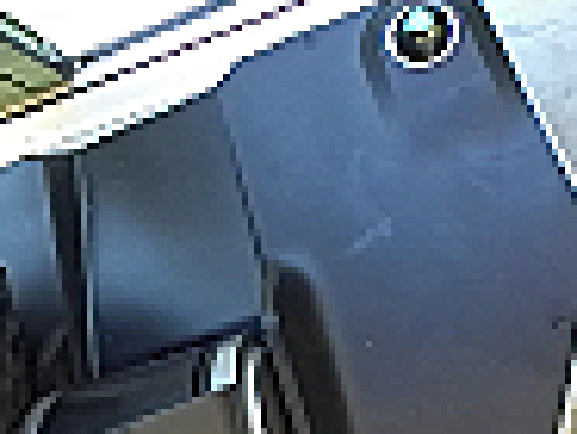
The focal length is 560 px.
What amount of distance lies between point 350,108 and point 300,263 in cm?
13.2

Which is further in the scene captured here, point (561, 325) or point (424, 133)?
point (424, 133)

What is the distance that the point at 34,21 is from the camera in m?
0.812

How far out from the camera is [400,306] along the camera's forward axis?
410mm

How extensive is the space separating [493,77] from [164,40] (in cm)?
58.7

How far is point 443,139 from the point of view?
431mm

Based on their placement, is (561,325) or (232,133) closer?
(561,325)

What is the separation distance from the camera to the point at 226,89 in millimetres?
493

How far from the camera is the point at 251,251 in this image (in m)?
0.479

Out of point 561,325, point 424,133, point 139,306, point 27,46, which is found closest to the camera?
point 561,325

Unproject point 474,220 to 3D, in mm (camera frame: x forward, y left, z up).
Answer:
(413, -135, -2)

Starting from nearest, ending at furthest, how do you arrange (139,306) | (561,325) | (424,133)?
(561,325)
(424,133)
(139,306)

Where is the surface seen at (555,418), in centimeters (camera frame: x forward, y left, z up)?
(37.2, -17.5, -13.3)

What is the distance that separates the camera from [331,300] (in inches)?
16.60

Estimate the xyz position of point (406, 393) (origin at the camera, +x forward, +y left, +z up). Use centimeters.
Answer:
(39.6, -8.3, -12.5)

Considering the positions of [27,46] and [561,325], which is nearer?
[561,325]

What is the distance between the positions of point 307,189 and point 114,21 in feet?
1.865

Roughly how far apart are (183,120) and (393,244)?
252mm

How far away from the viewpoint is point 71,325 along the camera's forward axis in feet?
1.641

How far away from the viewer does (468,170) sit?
42.2 centimetres

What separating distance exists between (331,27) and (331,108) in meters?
0.071

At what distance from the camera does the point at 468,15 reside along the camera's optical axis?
443 millimetres

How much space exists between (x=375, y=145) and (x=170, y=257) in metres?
0.209
